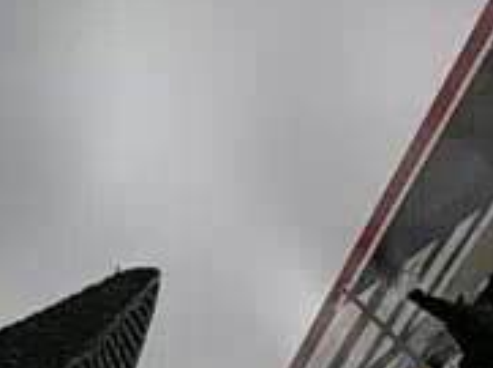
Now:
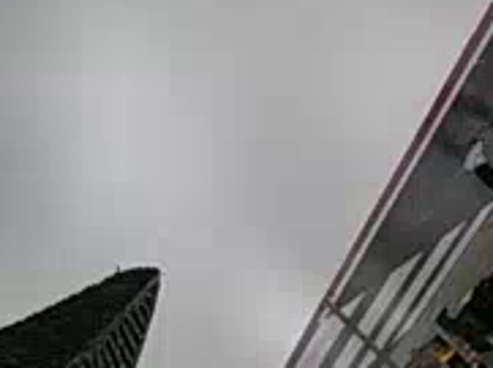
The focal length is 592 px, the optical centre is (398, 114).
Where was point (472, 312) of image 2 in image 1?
[489, 298]
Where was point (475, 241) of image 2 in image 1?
[491, 227]
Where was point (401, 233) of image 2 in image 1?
[418, 218]
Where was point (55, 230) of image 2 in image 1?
[51, 195]
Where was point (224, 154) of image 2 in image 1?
[228, 120]
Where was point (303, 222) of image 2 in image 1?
[313, 197]
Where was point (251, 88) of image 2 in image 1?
[254, 50]
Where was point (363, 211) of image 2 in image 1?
[376, 188]
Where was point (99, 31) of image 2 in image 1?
out of view
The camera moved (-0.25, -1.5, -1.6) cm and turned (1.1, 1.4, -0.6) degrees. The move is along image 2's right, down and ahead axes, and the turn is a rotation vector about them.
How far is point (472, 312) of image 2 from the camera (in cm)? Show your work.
Same point in image 1: (489, 298)
Lens distortion: small
Corrected for the turn = (489, 298) rotated by (-1.1, -1.4, 0.6) degrees = (473, 311)
Shift in x = 473 − 472 = 1 px, too small to triangulate
Depth ≈ 806.2 cm
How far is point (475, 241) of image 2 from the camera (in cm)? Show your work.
Same point in image 1: (491, 227)
Lens distortion: small
Corrected for the turn = (491, 227) rotated by (-1.1, -1.4, 0.6) degrees = (475, 239)
Shift in y = 239 − 241 = -2 px, too small to triangulate
Depth ≈ 675.3 cm
